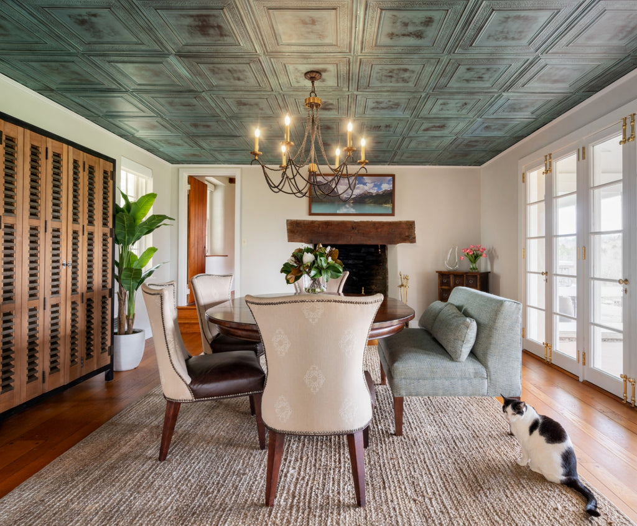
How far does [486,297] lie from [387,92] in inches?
68.8

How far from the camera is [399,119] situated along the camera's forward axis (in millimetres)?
3545

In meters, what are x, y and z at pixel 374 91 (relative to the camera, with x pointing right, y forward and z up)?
(0.44, 2.95, 1.35)

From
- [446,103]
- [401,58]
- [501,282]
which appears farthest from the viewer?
[501,282]

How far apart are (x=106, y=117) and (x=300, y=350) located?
3368 mm

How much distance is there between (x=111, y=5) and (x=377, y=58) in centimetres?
155

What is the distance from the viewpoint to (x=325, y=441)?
6.95 ft

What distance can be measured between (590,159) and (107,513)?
156 inches

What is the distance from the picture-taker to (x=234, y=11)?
201cm

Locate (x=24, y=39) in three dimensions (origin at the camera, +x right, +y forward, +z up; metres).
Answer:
(-1.77, 2.25, 1.34)

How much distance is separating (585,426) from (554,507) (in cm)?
105

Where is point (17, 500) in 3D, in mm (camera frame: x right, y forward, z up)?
(-1272, 1582, -1003)

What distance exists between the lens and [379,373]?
3365 millimetres

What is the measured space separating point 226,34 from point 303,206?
3.23 meters

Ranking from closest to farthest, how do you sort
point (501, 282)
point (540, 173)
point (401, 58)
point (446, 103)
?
point (401, 58), point (446, 103), point (540, 173), point (501, 282)

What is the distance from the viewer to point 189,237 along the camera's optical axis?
5.59m

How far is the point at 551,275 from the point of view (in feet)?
12.1

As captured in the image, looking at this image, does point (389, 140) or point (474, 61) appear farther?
point (389, 140)

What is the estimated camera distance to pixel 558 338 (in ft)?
11.8

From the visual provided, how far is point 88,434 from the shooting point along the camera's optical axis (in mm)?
2193

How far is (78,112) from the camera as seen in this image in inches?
137

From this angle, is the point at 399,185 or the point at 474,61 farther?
the point at 399,185

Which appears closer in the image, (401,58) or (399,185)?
(401,58)
